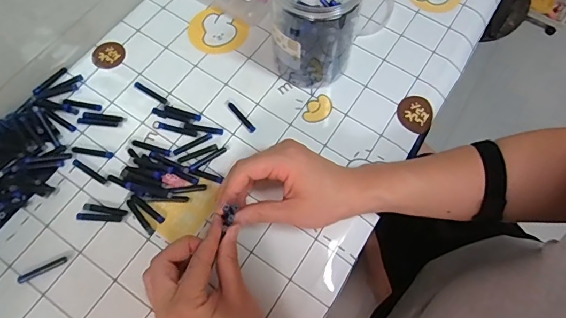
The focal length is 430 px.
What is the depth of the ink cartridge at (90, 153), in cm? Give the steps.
Endpoints: (70, 148), (114, 156)
Actual size ≈ 5.0 cm
Size in the image = √((114 − 70)² + (156 − 148)²) = 45 px
Distance = focal length × actual size / size in the image = 430 × 5.0 / 45 = 47.8 cm
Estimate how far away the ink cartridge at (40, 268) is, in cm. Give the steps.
Endpoints: (17, 282), (69, 257)
Actual size ≈ 5.8 cm
Size in the image = √((69 − 17)² + (282 − 257)²) = 58 px
Distance = focal length × actual size / size in the image = 430 × 5.8 / 58 = 43.0 cm
